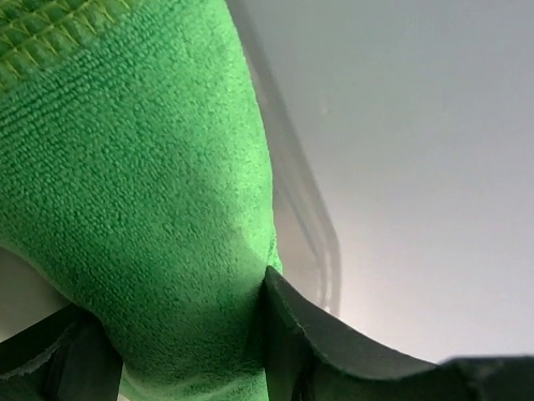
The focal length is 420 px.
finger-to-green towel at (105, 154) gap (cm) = 7.4
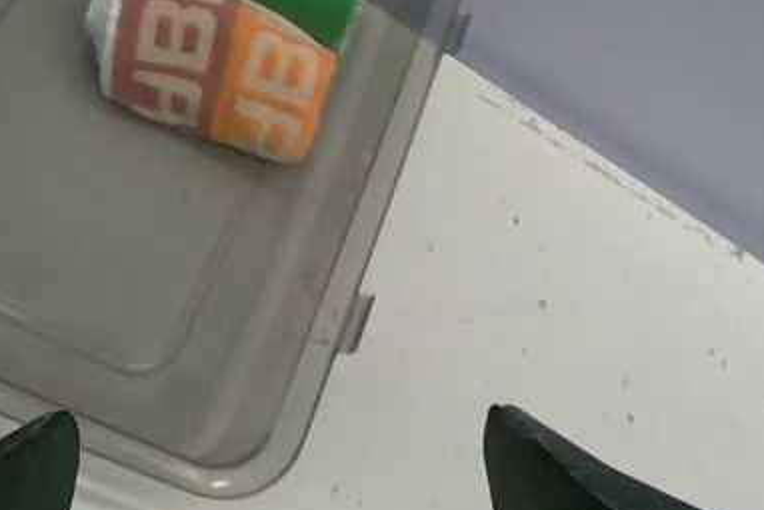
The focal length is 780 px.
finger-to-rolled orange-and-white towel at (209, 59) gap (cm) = 33.2
